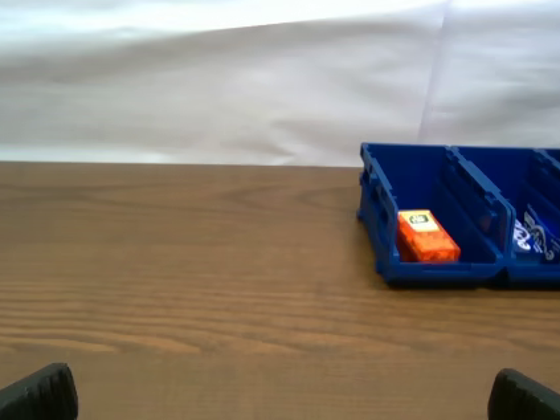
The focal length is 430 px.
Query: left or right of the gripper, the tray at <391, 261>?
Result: Right
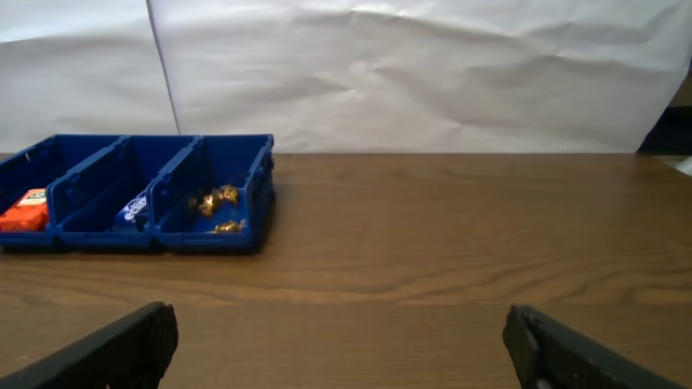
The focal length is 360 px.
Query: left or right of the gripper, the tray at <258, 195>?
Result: Left
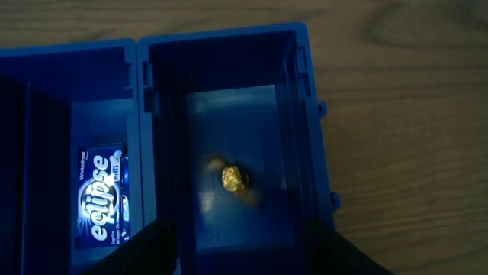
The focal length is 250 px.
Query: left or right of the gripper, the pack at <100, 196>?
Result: Left
